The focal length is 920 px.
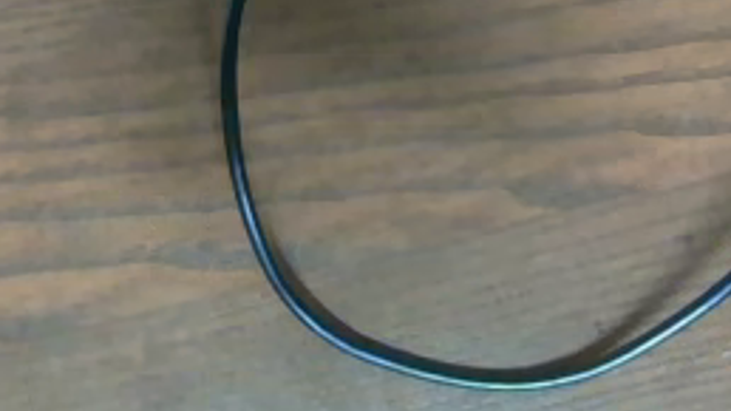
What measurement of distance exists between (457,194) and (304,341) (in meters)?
0.064

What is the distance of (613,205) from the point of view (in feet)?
0.938

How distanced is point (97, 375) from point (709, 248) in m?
0.188

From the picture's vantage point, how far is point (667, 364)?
0.919ft

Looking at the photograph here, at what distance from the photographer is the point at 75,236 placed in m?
0.281

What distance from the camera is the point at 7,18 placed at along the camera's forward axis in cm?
28.9

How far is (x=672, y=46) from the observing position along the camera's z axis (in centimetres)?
29.3

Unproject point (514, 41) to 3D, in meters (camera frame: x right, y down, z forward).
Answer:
(0.046, -0.052, 0.292)

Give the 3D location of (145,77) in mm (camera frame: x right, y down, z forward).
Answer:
(-70, -41, 288)

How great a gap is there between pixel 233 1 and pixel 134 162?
6.1cm

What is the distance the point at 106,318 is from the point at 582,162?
6.03 inches

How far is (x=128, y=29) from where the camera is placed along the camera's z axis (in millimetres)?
290

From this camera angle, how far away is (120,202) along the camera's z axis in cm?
28.2

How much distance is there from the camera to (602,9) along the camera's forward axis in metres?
0.294

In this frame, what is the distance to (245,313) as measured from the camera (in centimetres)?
27.9

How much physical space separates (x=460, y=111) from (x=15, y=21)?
0.146m

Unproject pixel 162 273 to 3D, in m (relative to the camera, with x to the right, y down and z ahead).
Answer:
(-0.062, 0.021, 0.280)

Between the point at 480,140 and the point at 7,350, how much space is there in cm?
15.8
